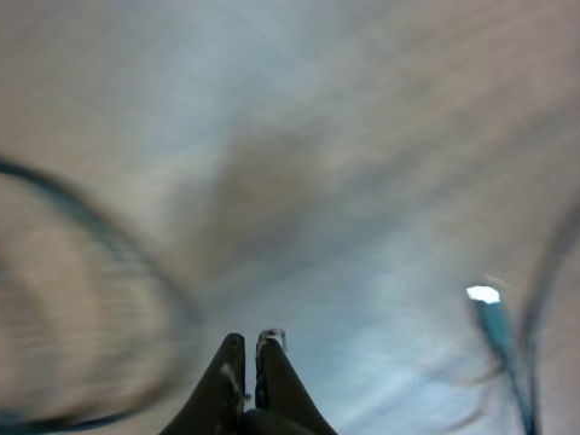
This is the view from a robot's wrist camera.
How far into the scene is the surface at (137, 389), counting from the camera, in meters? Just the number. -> 0.207
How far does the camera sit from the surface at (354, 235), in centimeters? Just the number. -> 20.1
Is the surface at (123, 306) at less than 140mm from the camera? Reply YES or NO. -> NO
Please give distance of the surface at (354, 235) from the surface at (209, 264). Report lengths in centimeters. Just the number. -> 7.4
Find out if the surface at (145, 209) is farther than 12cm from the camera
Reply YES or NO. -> YES
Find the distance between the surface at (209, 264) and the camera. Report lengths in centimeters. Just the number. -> 19.6
